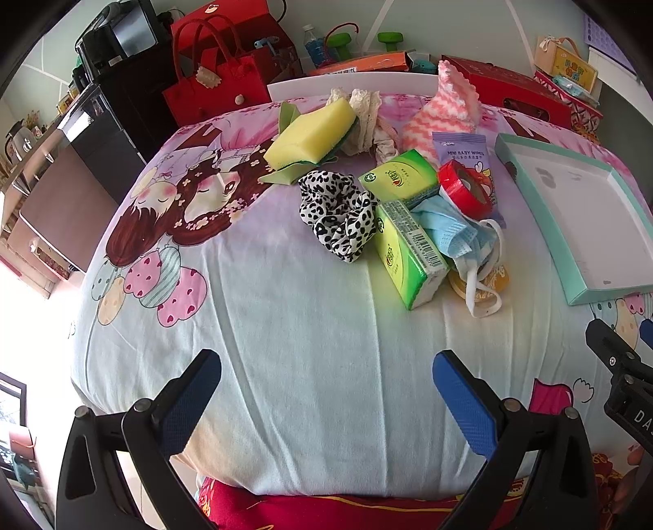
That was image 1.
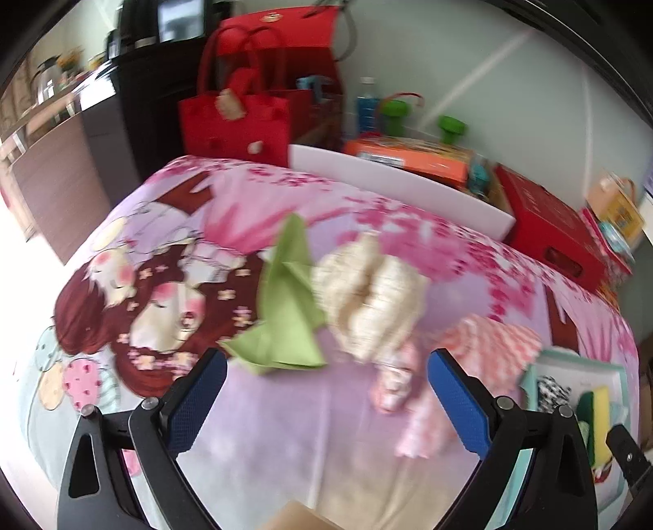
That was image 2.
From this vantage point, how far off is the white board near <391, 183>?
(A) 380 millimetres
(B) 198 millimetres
(A)

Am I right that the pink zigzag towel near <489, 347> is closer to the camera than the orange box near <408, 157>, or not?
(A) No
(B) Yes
(B)

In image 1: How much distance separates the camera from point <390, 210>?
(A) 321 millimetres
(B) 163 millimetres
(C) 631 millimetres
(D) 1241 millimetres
(B)

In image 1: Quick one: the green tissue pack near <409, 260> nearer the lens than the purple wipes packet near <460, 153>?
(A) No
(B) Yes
(B)

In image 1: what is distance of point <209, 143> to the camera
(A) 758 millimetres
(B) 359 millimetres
(B)

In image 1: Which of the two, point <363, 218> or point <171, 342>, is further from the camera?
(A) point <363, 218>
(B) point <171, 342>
(B)

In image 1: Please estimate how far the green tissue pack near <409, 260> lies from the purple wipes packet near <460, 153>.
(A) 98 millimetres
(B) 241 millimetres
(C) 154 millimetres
(C)

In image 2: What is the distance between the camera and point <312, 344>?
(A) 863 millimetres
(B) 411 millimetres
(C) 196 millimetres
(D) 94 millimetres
(C)

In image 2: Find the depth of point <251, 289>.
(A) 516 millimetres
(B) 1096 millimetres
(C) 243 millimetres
(C)

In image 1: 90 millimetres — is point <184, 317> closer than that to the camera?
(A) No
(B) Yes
(A)

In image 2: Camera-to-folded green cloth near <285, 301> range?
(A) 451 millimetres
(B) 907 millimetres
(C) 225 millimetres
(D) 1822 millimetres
(C)

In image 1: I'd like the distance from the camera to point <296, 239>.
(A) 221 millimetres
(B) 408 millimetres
(A)

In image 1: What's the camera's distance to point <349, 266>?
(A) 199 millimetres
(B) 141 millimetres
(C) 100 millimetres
(A)

